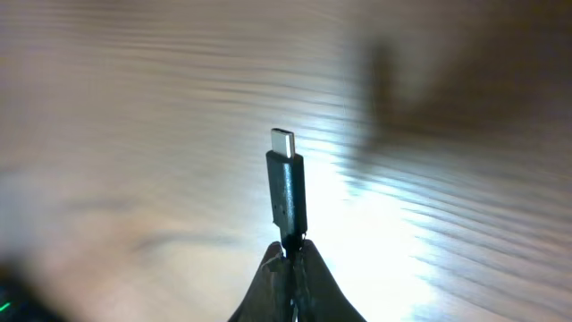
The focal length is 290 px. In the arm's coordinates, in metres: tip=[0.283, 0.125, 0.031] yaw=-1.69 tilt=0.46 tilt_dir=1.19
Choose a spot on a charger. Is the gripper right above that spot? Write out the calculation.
Charger: pixel (286, 182)
Where the gripper would land: (328, 206)
Error right in the image ≈ 0.001 m
Error up in the image ≈ 0.029 m
Image right, in the arm's axes = (cos(yaw), sin(yaw)) = (cos(-1.69), sin(-1.69)) = (-0.119, -0.993)
Image up, in the arm's axes = (-sin(yaw), cos(yaw)) = (0.993, -0.119)
Move = error right * image right + error up * image up = 0.001 * (-0.119, -0.993) + 0.029 * (0.993, -0.119) = (0.029, -0.004) m
Target = tip + move = (0.283, 0.125) + (0.029, -0.004) = (0.312, 0.121) m
Length of the move = sqrt(0.029^2 + (-0.004)^2) = 0.029 m
Lined up (within 0.02 m)? 0.029 >= 0.02, so no
